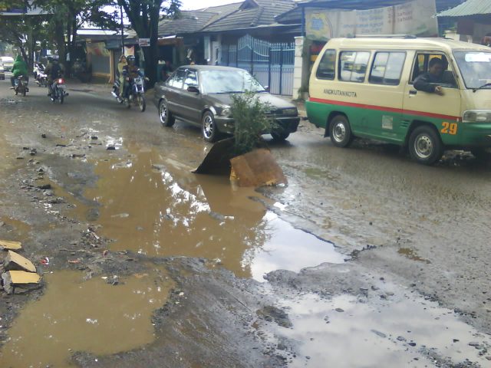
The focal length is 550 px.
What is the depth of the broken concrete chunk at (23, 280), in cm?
442.6
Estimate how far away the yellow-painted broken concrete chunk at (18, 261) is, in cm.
467.2
